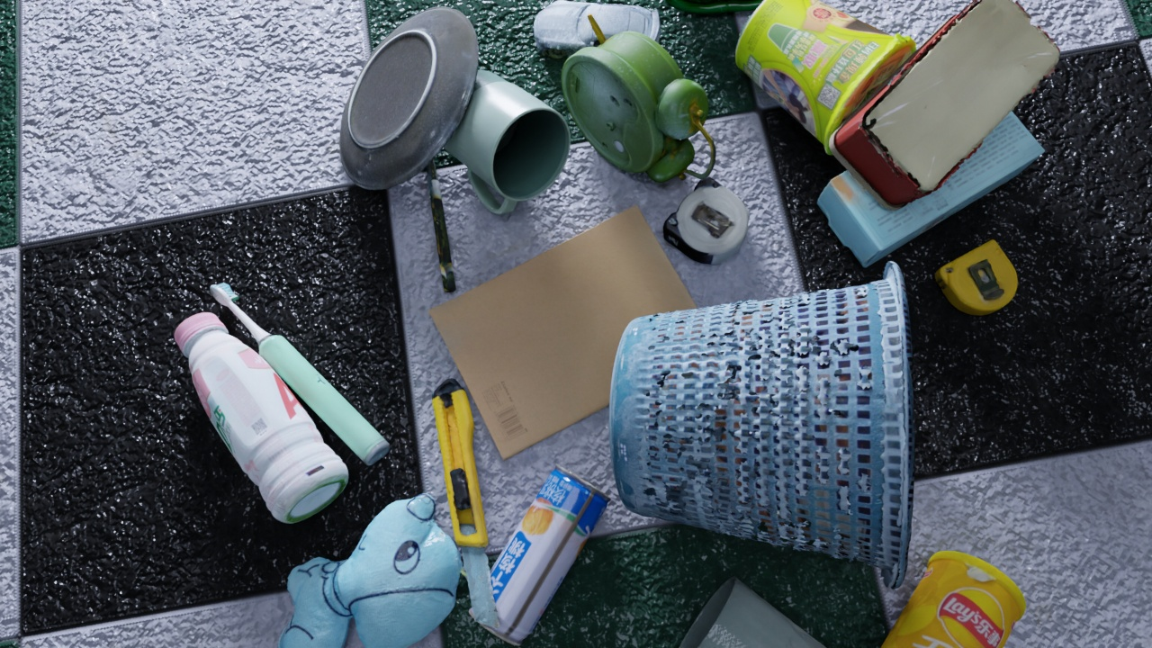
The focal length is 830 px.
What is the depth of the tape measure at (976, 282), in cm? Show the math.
Opposite edges: (948, 301), (1013, 264)
Real size ≈ 6.3 cm
Apparent size = √((1013 − 948)² + (301 − 264)²) = 75 px
Distance from the camera = focal length × real size / apparent size = 830 × 6.3 / 75 = 69.7 cm
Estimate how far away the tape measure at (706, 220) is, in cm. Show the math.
Opposite edges: (732, 192), (686, 256)
Real size ≈ 6.9 cm
Apparent size = √((732 − 686)² + (256 − 192)²) = 79 px
Distance from the camera = focal length × real size / apparent size = 830 × 6.9 / 79 = 72.5 cm
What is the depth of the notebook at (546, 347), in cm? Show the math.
Opposite edges: (467, 388), (681, 279)
Real size ≈ 21.0 cm
Apparent size = √((681 − 467)² + (388 − 279)²) = 240 px
Distance from the camera = focal length × real size / apparent size = 830 × 21.0 / 240 = 72.6 cm
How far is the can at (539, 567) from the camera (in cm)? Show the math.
Opposite edges: (583, 480), (491, 632)
Real size ≈ 14.2 cm
Apparent size = √((583 − 491)² + (632 − 480)²) = 178 px
Distance from the camera = focal length × real size / apparent size = 830 × 14.2 / 178 = 66.2 cm
